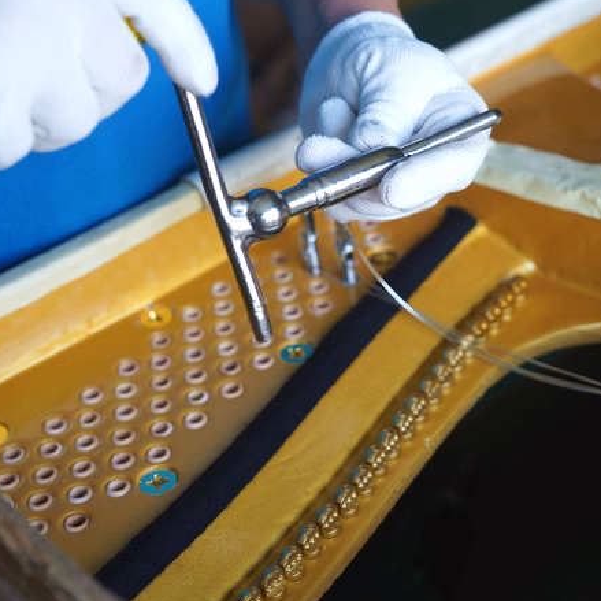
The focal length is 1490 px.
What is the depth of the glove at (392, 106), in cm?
78.0
